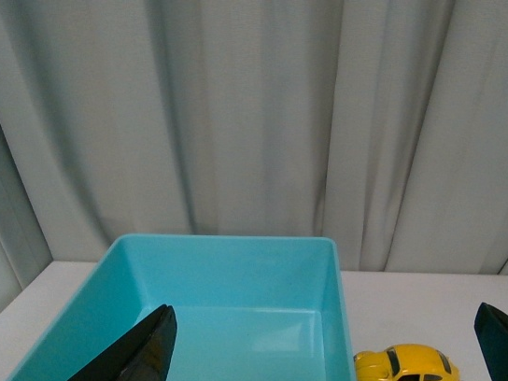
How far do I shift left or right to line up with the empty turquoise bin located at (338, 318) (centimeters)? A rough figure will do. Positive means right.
+4
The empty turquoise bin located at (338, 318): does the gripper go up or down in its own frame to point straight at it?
down
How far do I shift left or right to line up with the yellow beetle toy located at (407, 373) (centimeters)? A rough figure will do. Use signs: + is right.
+10
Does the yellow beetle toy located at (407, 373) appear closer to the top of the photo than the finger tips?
no
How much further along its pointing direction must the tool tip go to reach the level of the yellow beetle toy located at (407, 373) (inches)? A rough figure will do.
6
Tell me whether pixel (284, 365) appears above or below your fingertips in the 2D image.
below
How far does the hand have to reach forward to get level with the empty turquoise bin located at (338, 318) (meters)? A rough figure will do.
0.16
